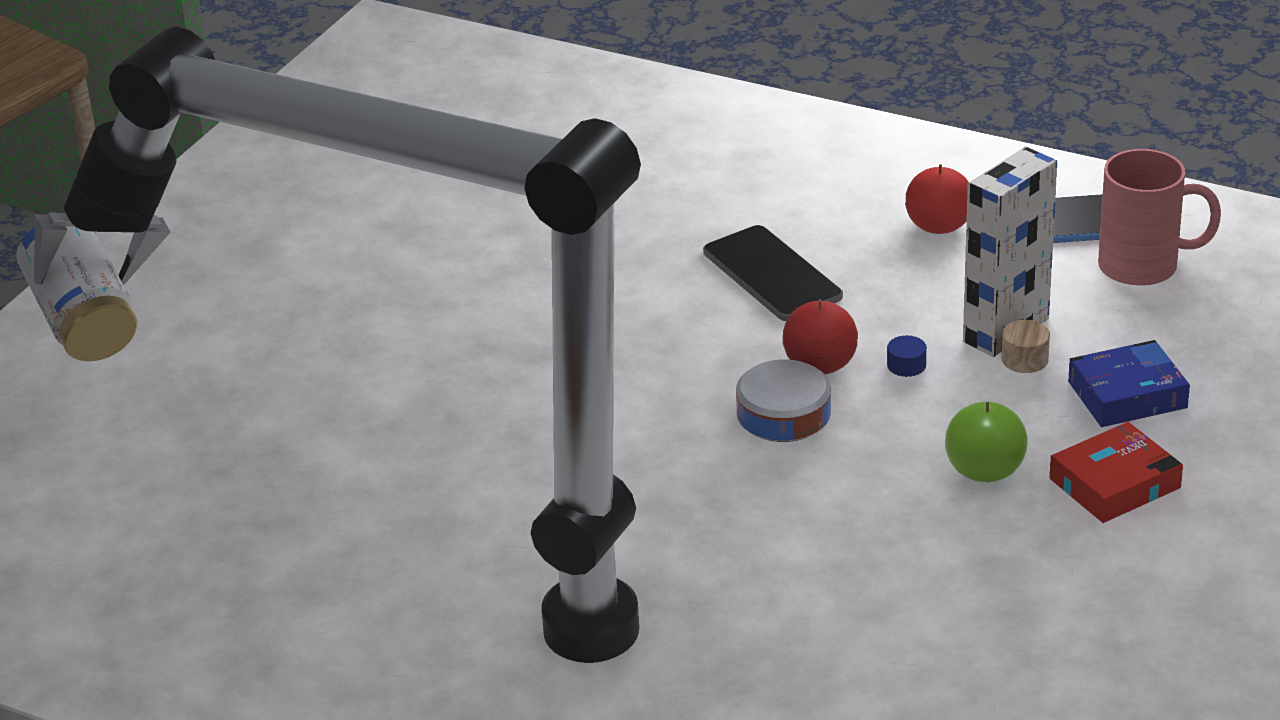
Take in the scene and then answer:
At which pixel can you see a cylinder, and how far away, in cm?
(1025, 346), 251.6 cm

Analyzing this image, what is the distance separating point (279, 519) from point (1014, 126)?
7.326 feet

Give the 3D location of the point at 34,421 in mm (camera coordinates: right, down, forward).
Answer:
(-556, 56, 2539)

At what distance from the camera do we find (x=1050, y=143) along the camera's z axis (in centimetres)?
433.9

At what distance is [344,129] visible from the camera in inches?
82.42

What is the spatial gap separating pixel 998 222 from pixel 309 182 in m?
0.767

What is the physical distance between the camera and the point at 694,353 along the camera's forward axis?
2580 millimetres

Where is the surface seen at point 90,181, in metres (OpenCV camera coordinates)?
(-0.448, -0.146, 2.256)

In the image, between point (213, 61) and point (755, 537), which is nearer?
point (213, 61)

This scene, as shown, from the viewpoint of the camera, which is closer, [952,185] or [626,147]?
[626,147]

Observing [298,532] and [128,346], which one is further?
[128,346]

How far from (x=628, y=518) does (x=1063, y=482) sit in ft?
1.374

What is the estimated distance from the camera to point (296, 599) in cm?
232.2

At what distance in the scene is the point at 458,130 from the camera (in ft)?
6.686

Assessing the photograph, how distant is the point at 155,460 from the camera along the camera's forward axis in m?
2.484

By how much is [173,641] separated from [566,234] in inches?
21.37

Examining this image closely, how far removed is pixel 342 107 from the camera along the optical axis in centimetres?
209.8

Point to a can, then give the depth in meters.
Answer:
(783,400), 2.458 meters

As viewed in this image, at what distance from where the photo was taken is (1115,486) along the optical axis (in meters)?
2.353
